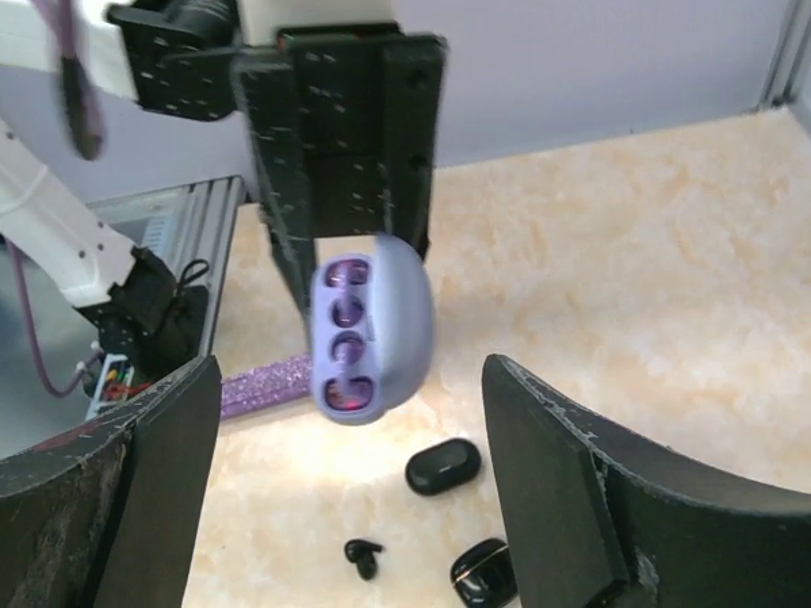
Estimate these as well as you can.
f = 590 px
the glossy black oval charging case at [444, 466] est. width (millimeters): 37
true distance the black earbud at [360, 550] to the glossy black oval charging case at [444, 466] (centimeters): 10
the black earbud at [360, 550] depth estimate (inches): 19
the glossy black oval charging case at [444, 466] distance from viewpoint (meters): 0.49
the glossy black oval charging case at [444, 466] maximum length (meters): 0.07
